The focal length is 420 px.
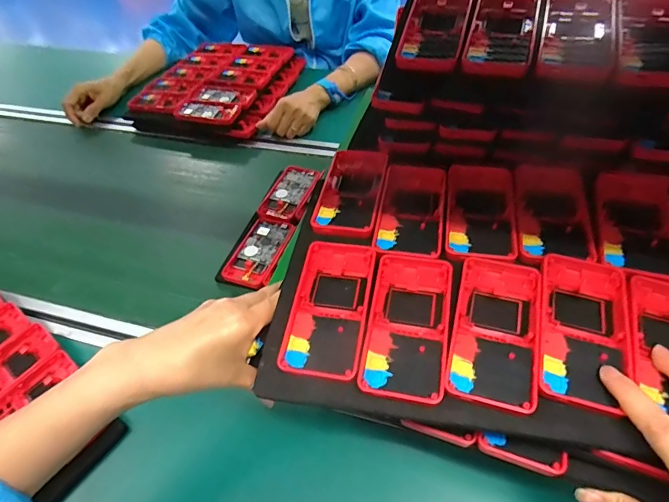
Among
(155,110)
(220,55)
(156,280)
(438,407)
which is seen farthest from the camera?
(156,280)

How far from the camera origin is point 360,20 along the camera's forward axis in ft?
3.40

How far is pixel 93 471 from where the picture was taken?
0.46 metres

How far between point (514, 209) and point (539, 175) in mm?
57

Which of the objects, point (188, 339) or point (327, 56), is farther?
point (327, 56)

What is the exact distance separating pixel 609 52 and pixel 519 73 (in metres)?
0.08

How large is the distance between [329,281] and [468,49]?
27.0cm

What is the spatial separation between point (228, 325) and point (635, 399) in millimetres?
290

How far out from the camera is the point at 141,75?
105.6 centimetres

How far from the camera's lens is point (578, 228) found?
38.5cm

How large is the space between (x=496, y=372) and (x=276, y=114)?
671 millimetres

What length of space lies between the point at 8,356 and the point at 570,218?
0.67m

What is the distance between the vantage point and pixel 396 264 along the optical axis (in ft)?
1.21

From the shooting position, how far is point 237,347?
1.119 feet

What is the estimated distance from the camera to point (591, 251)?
366mm

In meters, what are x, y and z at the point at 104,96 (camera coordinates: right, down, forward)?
(-0.536, -0.360, 0.973)

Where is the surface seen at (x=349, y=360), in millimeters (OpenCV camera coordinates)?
(11, 84, 322)

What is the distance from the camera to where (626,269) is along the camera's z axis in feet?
1.14

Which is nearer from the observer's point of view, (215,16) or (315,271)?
(315,271)

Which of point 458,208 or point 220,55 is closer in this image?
point 458,208

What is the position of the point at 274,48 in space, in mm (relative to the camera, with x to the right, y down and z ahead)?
(-155, -521, 1072)

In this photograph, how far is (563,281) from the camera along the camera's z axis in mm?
348

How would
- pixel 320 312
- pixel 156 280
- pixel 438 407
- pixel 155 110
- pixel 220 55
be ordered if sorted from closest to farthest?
pixel 438 407, pixel 320 312, pixel 155 110, pixel 220 55, pixel 156 280
